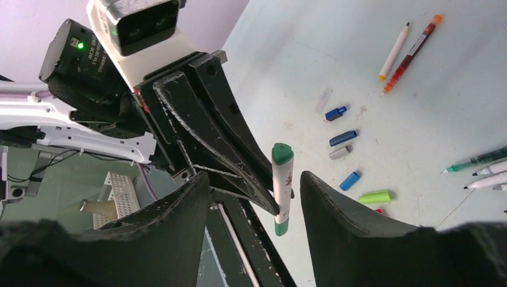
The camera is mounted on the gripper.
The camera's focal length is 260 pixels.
**Is the horizontal gap from the blue cap located at (349, 182) to the left edge bigger than half the image width?**
yes

**At a constant speed, which of the blue cap located at (349, 182) or the green cap located at (282, 153) would the camera reach later if heading straight for it?**
the blue cap

